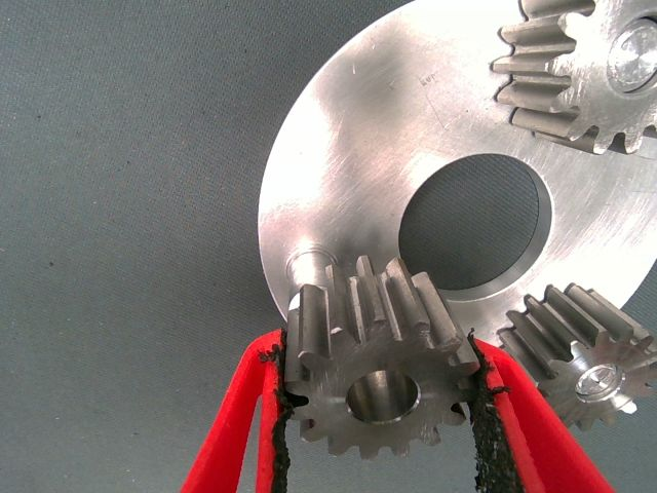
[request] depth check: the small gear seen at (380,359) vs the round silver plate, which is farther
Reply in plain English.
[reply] Out of the small gear seen at (380,359) and the round silver plate, the one further from the camera is the round silver plate.
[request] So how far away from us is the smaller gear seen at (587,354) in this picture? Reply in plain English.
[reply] The camera sees the smaller gear seen at (587,354) at a depth of 0.11 m.
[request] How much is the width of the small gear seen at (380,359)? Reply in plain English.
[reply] Measured across, the small gear seen at (380,359) comes to 0.04 m.
